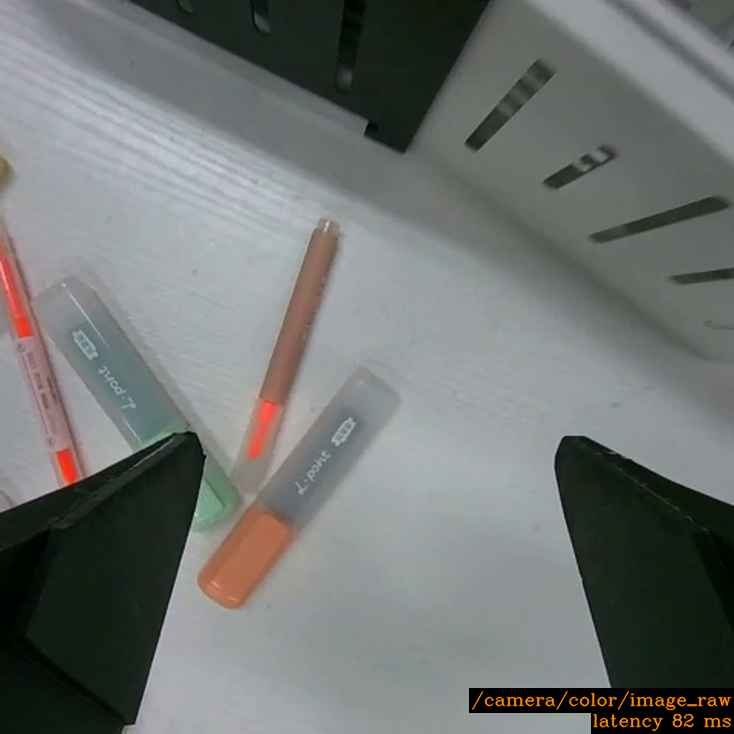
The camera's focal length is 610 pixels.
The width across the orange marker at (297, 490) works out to 0.9 inches.
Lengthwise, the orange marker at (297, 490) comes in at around 4.5 inches.
